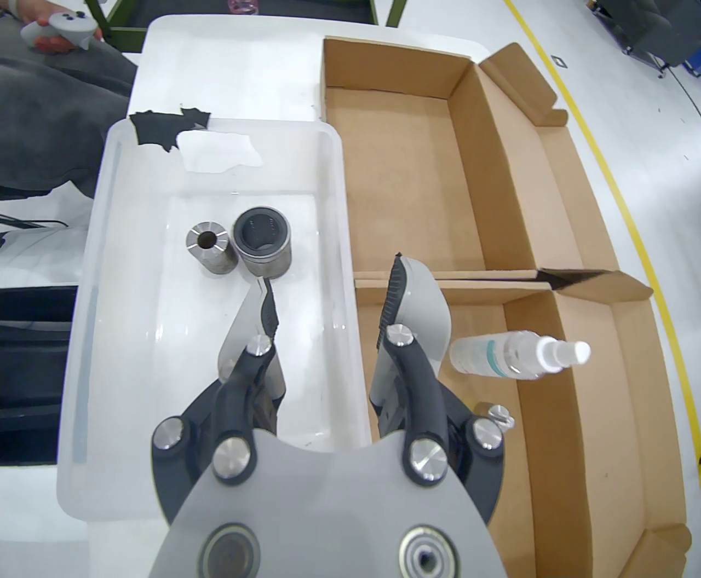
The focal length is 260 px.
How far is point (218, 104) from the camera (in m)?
0.346
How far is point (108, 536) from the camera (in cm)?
20.5
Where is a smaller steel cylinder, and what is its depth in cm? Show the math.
Position in the image: (210, 249)
Edge pixels: (193, 226), (234, 268)
Apparent size = √((234 − 193)² + (268 − 226)²) = 59 px
Real size ≈ 5.7 cm
Depth = focal length × real size ÷ apparent size = 260 × 5.7 ÷ 59 = 25.1 cm
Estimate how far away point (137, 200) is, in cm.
25.0
